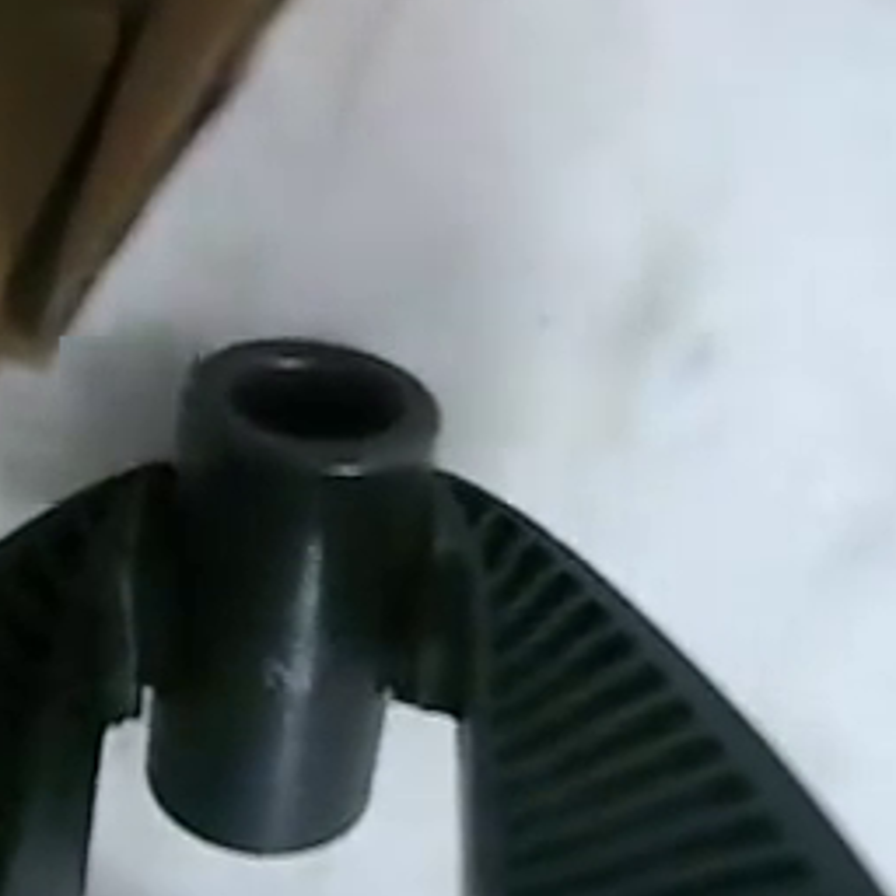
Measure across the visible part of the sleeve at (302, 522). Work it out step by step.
True size ≈ 4.0 cm
Opposite edges: (302, 341), (302, 852)
Size in pixels = 852 - 341 = 511 px
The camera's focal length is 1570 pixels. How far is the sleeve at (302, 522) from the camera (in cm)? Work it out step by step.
Depth = focal length * true size / size in pixels = 1570 * 4.0 / 511 = 12.3 cm
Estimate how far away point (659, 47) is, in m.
0.109
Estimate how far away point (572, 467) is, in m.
0.124
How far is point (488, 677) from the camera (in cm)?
10.2
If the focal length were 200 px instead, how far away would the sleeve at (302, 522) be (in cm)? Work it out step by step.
Depth = focal length * true size / size in pixels = 200 * 4.0 / 511 = 1.6 cm
